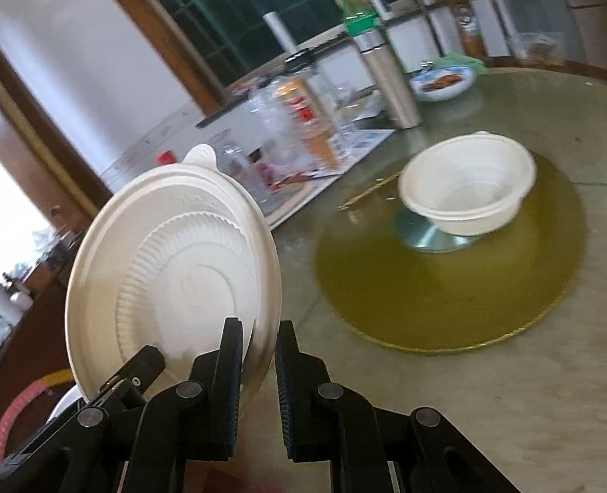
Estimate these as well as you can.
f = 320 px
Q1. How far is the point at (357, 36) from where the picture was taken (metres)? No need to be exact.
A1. Estimated at 0.45 metres.

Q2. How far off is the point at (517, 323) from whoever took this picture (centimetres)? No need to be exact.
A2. 21 centimetres.

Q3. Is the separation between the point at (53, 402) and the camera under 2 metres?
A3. Yes.

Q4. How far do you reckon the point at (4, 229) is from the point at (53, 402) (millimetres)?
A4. approx 1182 millimetres

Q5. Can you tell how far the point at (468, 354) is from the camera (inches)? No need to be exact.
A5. 9 inches, roughly.

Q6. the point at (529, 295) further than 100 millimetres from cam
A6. Yes.

